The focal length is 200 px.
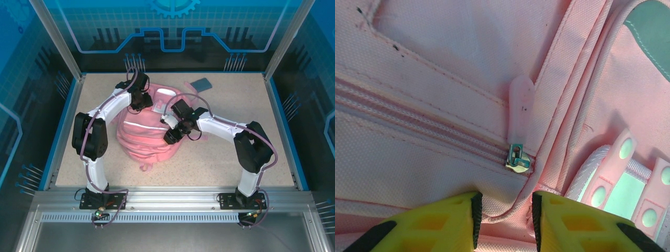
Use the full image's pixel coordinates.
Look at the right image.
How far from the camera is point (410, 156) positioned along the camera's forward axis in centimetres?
8.2

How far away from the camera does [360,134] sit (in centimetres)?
7.3

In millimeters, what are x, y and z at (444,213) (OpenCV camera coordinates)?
(-20, 30, 70)

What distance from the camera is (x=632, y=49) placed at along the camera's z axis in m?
0.133

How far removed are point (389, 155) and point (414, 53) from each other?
41 millimetres

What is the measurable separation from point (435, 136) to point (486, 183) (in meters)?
0.032

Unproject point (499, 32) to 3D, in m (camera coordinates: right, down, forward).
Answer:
(-0.002, -0.043, 0.094)

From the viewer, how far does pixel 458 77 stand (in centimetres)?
8.7

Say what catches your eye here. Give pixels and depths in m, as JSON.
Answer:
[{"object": "metal zip slider", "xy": [518, 159], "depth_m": 0.099}]

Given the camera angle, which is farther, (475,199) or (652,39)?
(652,39)

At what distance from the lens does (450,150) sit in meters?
0.087

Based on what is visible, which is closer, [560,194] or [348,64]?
[348,64]

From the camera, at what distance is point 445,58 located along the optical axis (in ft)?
0.275

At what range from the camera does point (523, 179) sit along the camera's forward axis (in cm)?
10.3

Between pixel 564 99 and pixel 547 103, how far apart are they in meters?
0.011

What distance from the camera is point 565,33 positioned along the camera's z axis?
4.14 inches

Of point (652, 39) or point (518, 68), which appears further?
point (652, 39)

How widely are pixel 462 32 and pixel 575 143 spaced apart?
0.264ft
